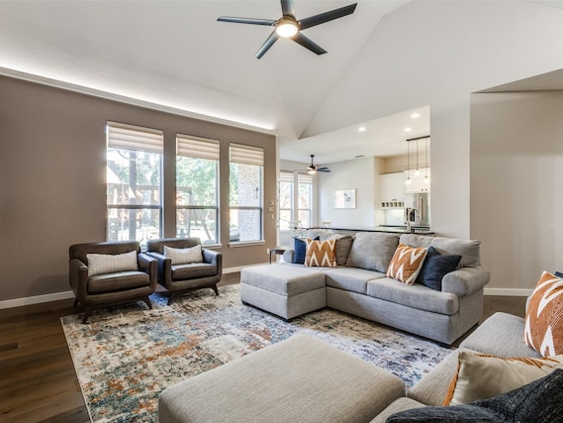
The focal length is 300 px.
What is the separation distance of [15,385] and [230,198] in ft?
13.7

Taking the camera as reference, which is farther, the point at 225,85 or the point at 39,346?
the point at 225,85

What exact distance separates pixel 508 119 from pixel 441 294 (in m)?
3.21

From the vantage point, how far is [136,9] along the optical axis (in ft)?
11.5

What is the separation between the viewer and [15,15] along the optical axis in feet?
10.3

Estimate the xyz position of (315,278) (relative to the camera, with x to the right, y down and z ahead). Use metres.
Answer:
(0.38, 0.78, 3.47)

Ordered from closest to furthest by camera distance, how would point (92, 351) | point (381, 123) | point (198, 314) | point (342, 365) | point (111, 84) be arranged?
point (342, 365) → point (92, 351) → point (198, 314) → point (111, 84) → point (381, 123)

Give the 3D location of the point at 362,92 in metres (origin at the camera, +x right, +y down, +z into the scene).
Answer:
(1.44, -2.12, 5.41)

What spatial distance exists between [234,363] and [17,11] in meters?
4.20

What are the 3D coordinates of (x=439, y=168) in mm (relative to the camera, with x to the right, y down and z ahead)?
(2439, -657, 4722)

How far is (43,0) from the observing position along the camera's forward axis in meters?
3.14

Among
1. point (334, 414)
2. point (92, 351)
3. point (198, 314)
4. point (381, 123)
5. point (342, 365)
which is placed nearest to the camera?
point (334, 414)

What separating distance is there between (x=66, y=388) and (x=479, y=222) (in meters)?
5.14

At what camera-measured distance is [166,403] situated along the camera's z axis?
4.14 feet

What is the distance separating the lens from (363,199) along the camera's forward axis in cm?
876

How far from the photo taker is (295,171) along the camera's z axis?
8.78 meters

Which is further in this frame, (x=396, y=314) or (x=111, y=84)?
(x=111, y=84)

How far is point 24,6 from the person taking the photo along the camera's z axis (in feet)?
10.2

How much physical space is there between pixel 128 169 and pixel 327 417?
4511 mm

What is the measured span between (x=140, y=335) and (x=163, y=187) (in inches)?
104

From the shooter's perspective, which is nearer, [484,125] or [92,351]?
[92,351]

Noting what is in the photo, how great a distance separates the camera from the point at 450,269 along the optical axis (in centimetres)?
293

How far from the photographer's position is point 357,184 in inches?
351
